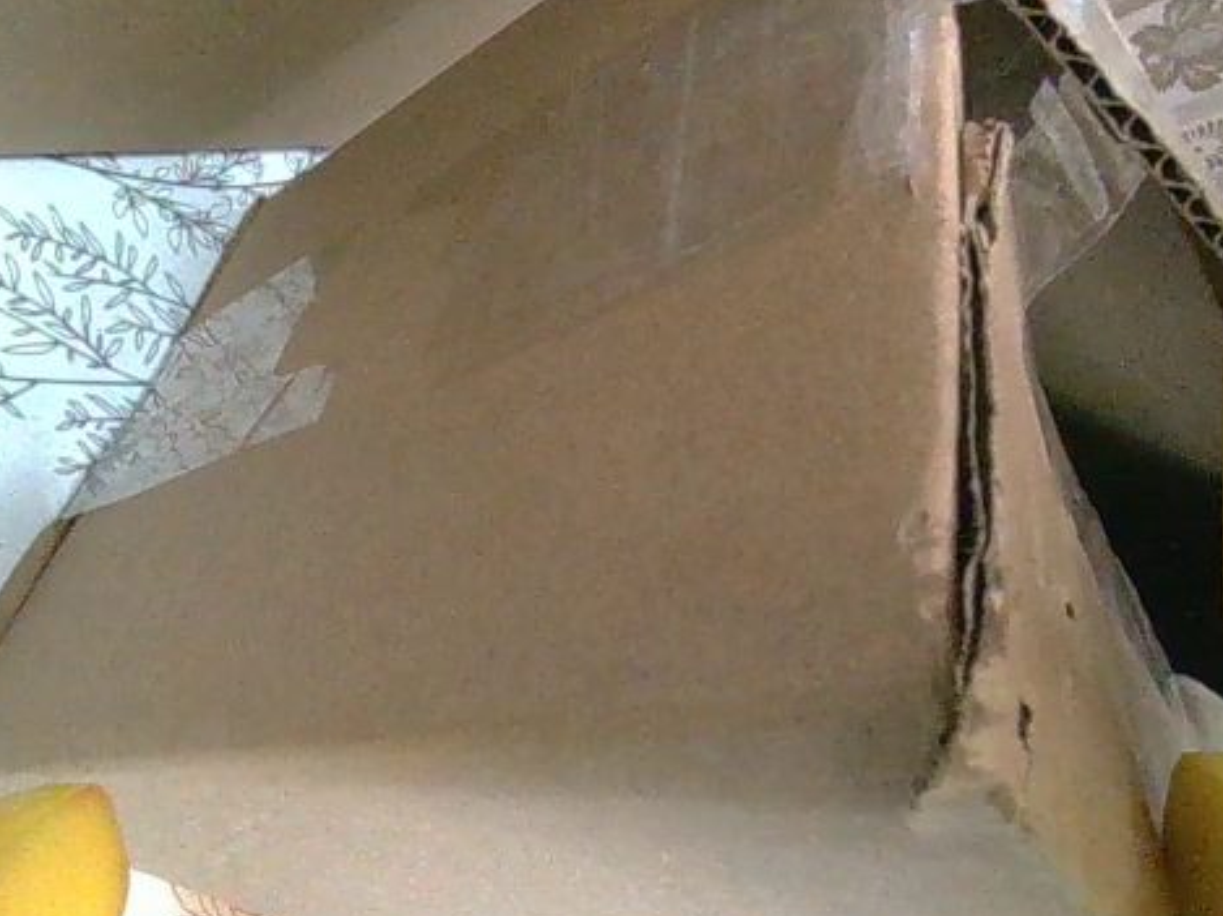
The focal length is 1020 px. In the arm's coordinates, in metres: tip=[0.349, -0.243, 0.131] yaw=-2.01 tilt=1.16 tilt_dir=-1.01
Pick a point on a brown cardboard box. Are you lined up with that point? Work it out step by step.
Brown cardboard box: pixel (658, 671)
Going straight down, the gripper lands at: (625, 825)
Offset right in the image ≈ -0.019 m (as if seen from straight overhead; perspective puts the point's pixel right of the landing spot)
Offset up in the image ≈ 0.009 m
Image right, in the arm's axes = (cos(yaw), sin(yaw)) = (cos(-2.01), sin(-2.01)) = (-0.425, -0.905)
Image up, in the arm's axes = (-sin(yaw), cos(yaw)) = (0.905, -0.425)
Move = offset right × image right + offset up × image up = -0.019 × (-0.425, -0.905) + 0.009 × (0.905, -0.425) = (0.016, 0.013) m
Goal = tip + move = (0.349, -0.243) + (0.016, 0.013) = (0.365, -0.230) m
Distance to move = √(0.016² + 0.013²) = 0.021 m
Lined up (within 0.02 m)? 0.021 ≥ 0.02, so no
